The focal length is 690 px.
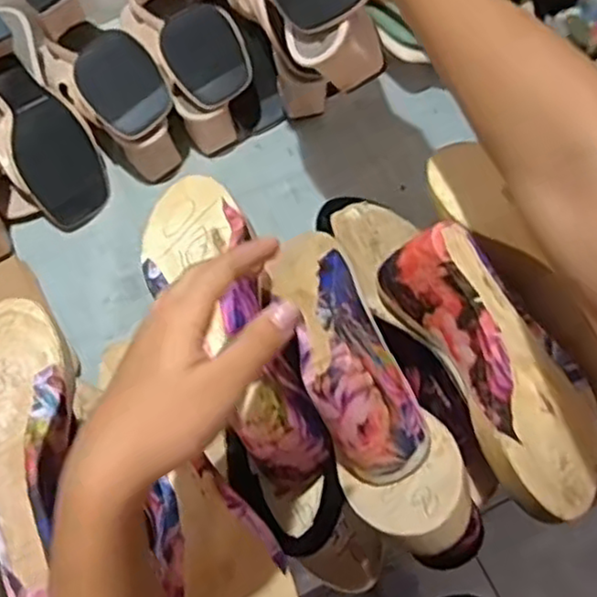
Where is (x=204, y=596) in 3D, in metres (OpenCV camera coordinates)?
(-0.055, 0.173, 0.390)

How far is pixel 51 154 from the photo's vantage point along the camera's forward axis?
0.739 m

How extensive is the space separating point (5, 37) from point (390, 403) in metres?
0.584

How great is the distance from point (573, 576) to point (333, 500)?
0.992m

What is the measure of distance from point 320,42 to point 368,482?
0.333m

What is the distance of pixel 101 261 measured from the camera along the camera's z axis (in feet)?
2.424

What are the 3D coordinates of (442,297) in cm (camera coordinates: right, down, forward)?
(10.2, 0.0, 48.3)

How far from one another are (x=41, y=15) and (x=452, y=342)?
1.993ft

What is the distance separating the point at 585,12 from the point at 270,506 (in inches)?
25.01

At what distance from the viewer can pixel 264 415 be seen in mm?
417

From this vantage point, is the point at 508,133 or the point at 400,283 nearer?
the point at 508,133

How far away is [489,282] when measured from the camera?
0.468 meters

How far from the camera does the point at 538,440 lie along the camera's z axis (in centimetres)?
43.4

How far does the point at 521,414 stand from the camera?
43.7 centimetres

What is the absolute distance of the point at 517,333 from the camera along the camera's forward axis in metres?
0.456

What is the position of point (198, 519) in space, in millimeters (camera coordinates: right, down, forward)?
(-60, 133, 408)

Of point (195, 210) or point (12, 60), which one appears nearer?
point (195, 210)

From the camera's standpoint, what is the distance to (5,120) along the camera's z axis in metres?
0.738

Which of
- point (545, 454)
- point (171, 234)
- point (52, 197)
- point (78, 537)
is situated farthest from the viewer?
point (52, 197)

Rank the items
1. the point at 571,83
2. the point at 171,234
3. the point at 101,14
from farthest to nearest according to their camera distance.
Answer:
the point at 101,14 > the point at 171,234 > the point at 571,83

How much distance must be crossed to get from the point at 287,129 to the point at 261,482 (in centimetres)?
44.1

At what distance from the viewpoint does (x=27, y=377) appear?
450 mm

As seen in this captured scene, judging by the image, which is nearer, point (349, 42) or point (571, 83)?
point (571, 83)
